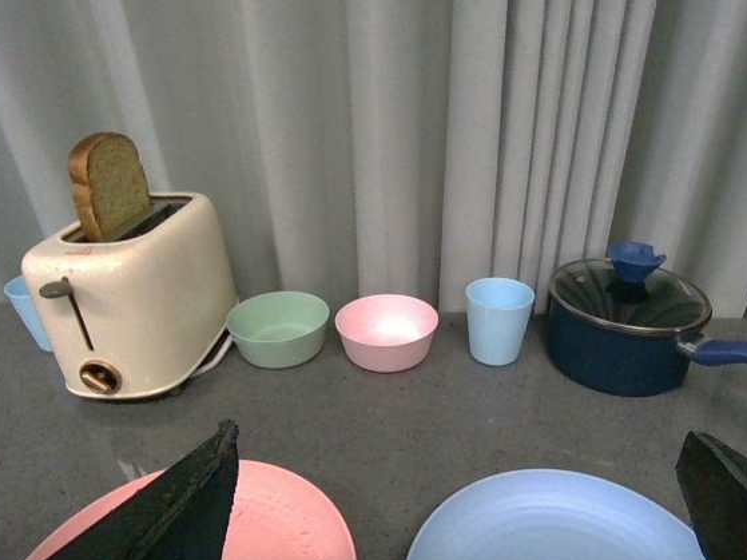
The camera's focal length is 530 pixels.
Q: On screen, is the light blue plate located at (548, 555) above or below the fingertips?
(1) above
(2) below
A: (2) below
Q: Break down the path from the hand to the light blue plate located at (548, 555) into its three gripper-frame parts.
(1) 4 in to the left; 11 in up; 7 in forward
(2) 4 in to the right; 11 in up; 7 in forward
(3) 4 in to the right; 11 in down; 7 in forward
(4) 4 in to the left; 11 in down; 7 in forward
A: (3) 4 in to the right; 11 in down; 7 in forward
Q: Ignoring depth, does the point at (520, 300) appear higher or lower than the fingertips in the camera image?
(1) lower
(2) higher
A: (2) higher
